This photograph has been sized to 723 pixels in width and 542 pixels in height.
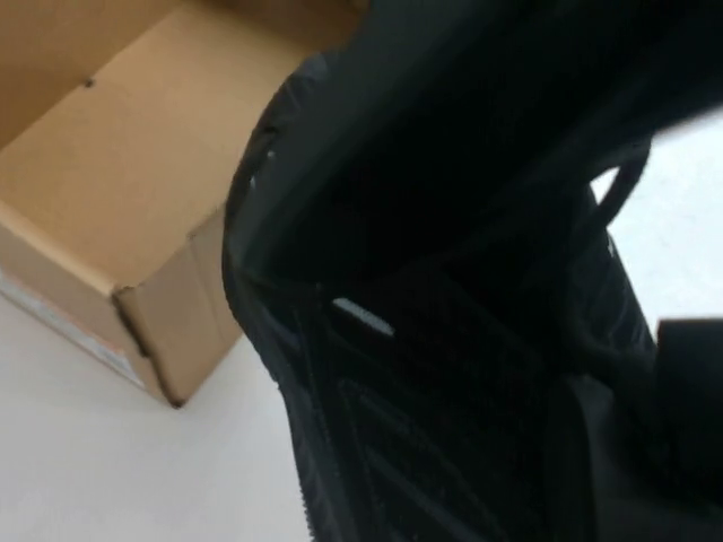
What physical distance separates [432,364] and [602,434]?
0.076 ft

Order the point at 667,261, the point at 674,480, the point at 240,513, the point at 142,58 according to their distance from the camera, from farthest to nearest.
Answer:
the point at 142,58
the point at 667,261
the point at 240,513
the point at 674,480

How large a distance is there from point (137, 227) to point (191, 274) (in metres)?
0.145

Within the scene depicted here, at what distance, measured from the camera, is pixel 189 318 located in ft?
1.016

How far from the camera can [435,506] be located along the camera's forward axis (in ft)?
0.319

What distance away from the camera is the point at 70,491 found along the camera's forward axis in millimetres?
342

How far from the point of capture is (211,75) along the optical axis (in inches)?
18.86

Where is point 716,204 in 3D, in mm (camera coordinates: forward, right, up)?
(433, 225, 51)

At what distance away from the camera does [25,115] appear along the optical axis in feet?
1.455

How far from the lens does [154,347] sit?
0.295 metres

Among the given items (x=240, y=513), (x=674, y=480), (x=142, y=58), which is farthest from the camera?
(x=142, y=58)

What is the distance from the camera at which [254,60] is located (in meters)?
0.486

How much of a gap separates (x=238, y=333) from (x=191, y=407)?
0.151 ft

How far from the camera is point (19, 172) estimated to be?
43.4 centimetres

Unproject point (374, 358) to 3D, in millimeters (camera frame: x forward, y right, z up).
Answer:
(93, 2, -10)

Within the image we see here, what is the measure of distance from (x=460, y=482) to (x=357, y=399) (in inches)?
0.74

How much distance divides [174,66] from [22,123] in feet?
0.352

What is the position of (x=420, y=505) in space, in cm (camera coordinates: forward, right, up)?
(9.8, 0.9, -3.1)

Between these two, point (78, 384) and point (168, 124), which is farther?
point (168, 124)

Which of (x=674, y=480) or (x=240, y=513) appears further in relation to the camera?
(x=240, y=513)

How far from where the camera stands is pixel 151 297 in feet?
0.884

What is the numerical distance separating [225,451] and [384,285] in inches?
11.15
